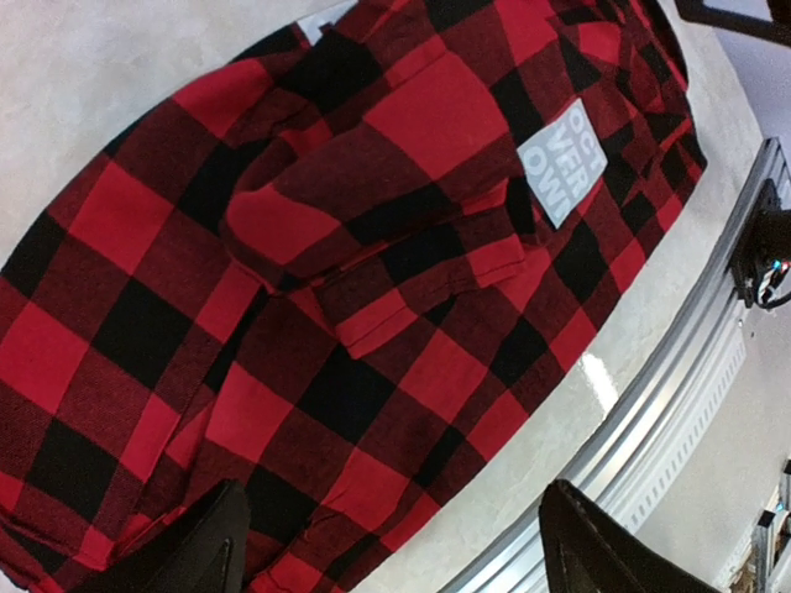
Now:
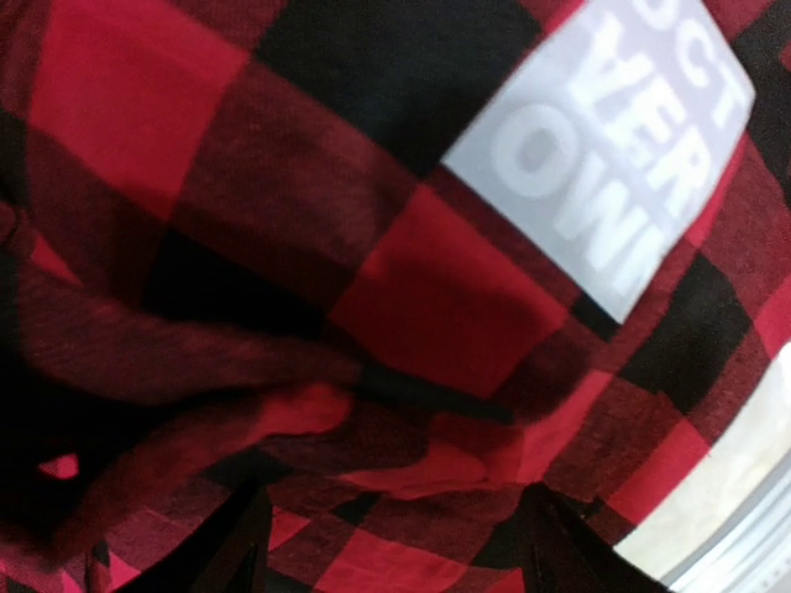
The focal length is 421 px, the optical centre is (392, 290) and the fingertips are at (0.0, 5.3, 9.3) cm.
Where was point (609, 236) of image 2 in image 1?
[553, 196]
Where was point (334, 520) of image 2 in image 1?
[423, 322]
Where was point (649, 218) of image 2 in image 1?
[566, 194]
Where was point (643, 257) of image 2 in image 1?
[563, 208]
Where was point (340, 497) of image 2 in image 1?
[439, 297]
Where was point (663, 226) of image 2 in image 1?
[570, 199]
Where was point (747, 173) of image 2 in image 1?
[602, 194]
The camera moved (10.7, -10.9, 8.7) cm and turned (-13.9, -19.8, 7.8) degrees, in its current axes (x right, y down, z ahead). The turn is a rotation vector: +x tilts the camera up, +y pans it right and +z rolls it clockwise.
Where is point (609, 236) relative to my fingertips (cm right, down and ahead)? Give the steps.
Same point in image 1: (553, 196)
Lens distortion: too large to triangulate
Estimated depth ≈ 7.7 cm
Right of the camera ≈ 4.4 cm
Down from the camera ≈ -1.1 cm
From the fingertips = (right, down, depth) − fingertips = (4.4, -1.1, 7.7) − (0.0, 5.3, 9.3) = (4.4, -6.4, -1.6) cm
Between the fingers? no
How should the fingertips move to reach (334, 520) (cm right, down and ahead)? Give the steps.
Same point in image 1: (423, 322)
Lens distortion: too large to triangulate
Estimated depth ≈ 10.8 cm
Right of the camera ≈ -1.7 cm
Down from the camera ≈ 6.6 cm
From the fingertips = (right, down, depth) − fingertips = (-1.7, 6.6, 10.8) − (0.0, 5.3, 9.3) = (-1.7, 1.3, 1.5) cm
Between the fingers? no
